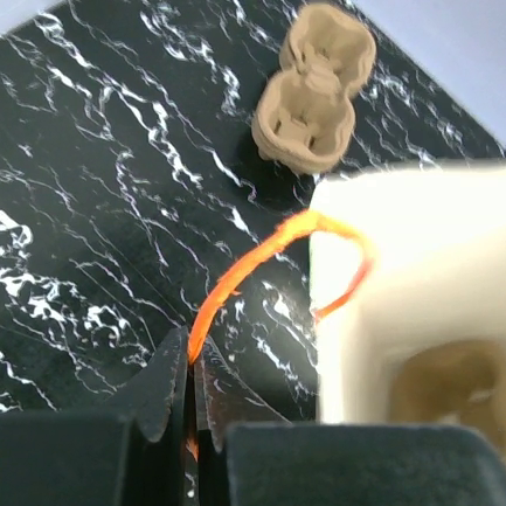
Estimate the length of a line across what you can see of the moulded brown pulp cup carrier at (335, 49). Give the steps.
Physical size ~ 11.0 cm
Endpoints: (290, 29), (373, 66)
Size in pixels = sqrt((373 - 290)**2 + (66 - 29)**2) = 91 px
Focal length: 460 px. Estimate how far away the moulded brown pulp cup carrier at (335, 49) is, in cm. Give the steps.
Depth = focal length * physical size / size in pixels = 460 * 11.0 / 91 = 55.6 cm
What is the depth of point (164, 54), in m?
0.561
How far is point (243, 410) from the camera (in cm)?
8.5
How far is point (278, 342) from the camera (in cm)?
49.1
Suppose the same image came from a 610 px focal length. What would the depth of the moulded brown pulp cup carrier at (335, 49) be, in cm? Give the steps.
Depth = focal length * physical size / size in pixels = 610 * 11.0 / 91 = 73.7 cm
